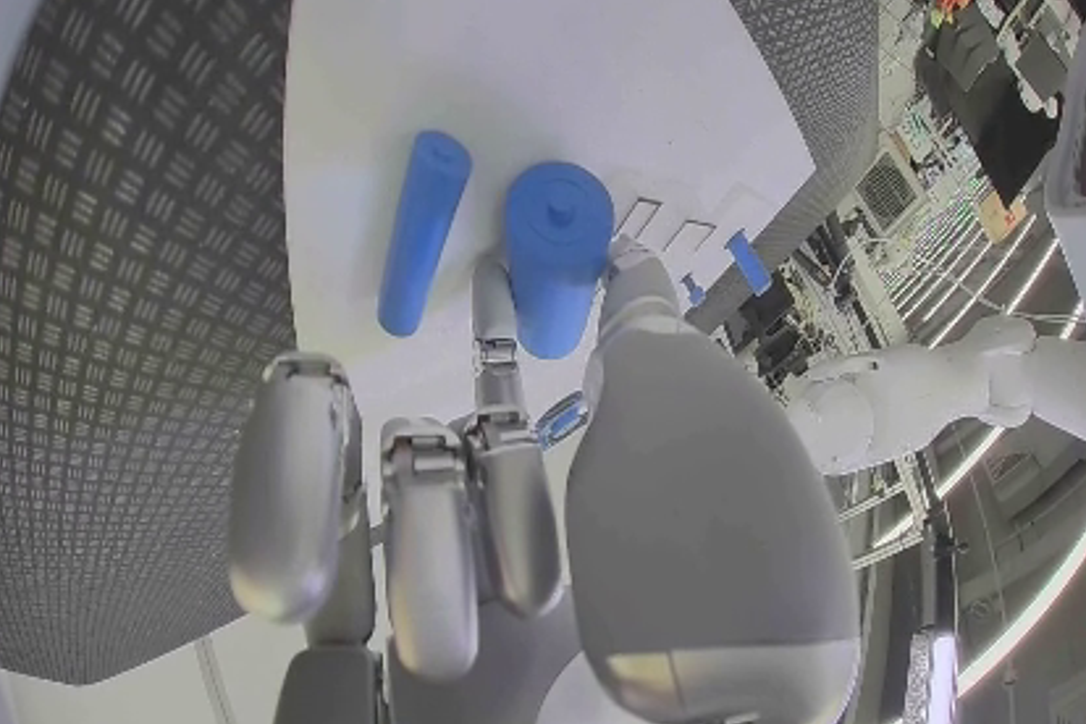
### how long is the thinner blue rod actually, not in the image
Give it in centimeters.
4.8

